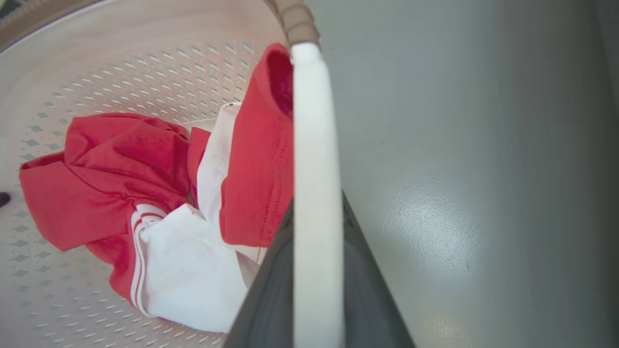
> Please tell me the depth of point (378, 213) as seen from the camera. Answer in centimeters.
Somewhere near 19 cm.
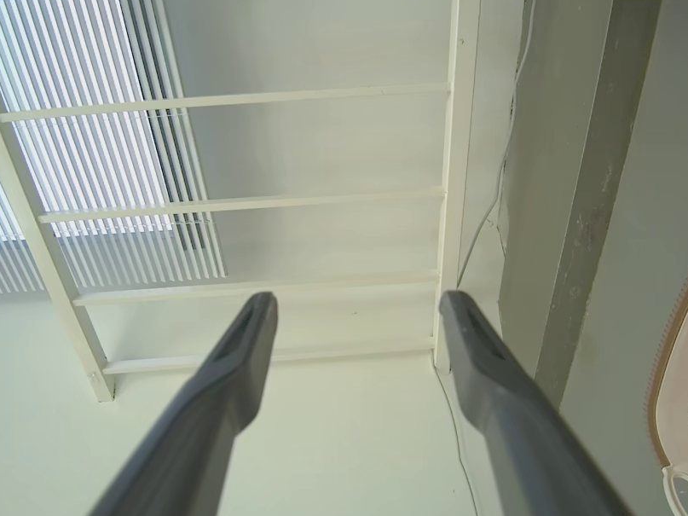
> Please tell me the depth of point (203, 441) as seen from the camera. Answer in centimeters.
Somewhere near 7 cm.
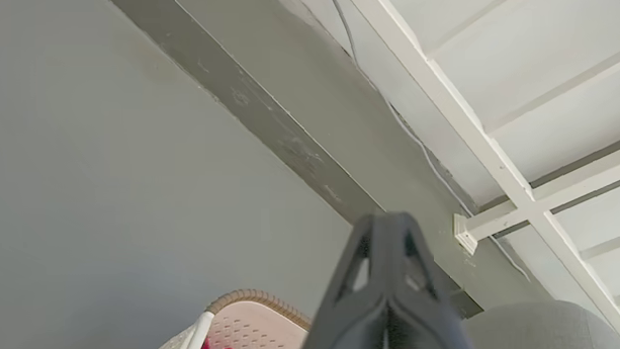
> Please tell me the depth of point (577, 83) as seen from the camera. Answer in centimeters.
Somewhere near 78 cm.
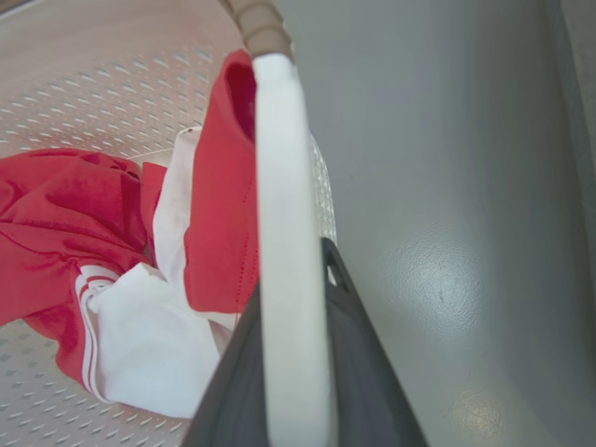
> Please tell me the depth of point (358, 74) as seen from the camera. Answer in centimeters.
Somewhere near 20 cm.
